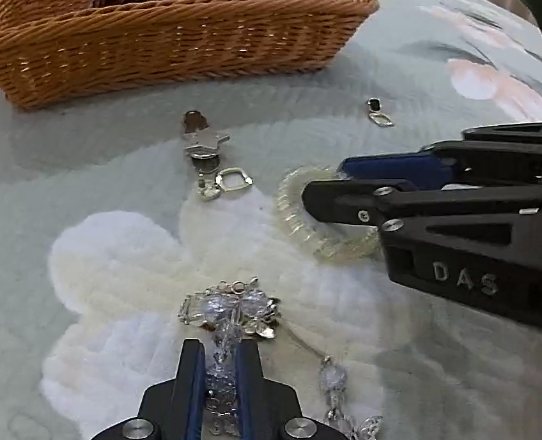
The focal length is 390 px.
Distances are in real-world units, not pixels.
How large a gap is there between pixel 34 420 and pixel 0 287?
0.193 ft

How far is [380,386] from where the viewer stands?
4.74 inches

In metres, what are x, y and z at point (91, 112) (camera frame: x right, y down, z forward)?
(-0.108, -0.068, 0.219)

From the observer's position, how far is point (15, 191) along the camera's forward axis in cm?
16.5

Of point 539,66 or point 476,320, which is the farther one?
point 539,66

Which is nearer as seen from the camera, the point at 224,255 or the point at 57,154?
the point at 224,255

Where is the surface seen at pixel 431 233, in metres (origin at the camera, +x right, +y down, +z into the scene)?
(0.048, 0.003, 0.111)

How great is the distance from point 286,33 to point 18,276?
0.213 metres

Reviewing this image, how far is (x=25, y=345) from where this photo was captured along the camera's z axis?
0.112 meters

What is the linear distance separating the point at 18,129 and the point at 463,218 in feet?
0.784

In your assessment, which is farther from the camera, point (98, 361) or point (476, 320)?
point (476, 320)

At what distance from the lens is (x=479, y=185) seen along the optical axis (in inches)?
6.10

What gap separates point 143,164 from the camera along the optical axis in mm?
187

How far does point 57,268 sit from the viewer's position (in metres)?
0.137

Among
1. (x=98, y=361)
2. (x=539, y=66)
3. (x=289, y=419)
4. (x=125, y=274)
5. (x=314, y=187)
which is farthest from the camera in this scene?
(x=539, y=66)

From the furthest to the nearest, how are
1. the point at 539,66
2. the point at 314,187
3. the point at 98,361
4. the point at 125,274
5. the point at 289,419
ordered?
the point at 539,66, the point at 314,187, the point at 125,274, the point at 98,361, the point at 289,419

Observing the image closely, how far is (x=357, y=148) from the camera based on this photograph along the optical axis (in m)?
0.217

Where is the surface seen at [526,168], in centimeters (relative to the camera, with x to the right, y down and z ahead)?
(10.4, -2.3, 13.5)

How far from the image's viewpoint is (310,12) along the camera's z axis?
224 mm

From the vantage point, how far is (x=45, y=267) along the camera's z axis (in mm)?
136

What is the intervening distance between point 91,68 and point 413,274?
8.20 inches

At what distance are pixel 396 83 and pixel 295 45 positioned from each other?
3.72 inches

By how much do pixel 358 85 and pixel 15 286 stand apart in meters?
0.258
